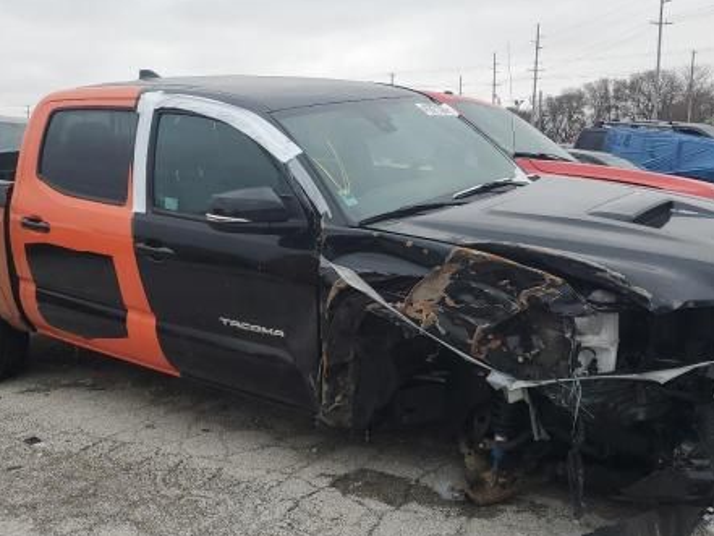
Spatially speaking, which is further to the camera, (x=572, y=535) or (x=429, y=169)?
(x=429, y=169)

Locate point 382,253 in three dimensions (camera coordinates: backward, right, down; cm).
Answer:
(-337, 10, -6)

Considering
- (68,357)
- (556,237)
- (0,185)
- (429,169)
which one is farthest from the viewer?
(68,357)

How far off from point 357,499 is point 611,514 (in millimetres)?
1072

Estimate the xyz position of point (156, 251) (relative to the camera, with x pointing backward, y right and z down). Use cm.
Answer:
(-409, -96, -8)

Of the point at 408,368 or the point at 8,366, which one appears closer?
the point at 408,368

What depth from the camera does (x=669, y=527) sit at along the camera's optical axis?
10.0 feet

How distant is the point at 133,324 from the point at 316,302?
1.25 metres

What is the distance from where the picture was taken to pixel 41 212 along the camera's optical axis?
15.3ft

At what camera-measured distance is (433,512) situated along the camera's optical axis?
3.56m

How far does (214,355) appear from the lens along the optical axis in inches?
157

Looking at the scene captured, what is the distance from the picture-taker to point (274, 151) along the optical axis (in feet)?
12.3

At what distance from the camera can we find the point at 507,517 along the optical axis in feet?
11.5

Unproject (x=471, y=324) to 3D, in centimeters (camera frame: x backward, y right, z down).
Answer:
(-307, 42, 20)

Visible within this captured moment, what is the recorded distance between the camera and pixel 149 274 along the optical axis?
416cm

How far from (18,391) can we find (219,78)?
229 cm

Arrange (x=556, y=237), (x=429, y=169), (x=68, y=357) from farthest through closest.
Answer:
(x=68, y=357)
(x=429, y=169)
(x=556, y=237)

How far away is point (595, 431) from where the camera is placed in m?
3.14

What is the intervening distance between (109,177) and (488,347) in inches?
92.2

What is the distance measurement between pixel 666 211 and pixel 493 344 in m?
1.05

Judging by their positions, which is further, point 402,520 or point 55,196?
point 55,196

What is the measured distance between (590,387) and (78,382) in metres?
3.58

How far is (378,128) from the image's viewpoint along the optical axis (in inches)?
166
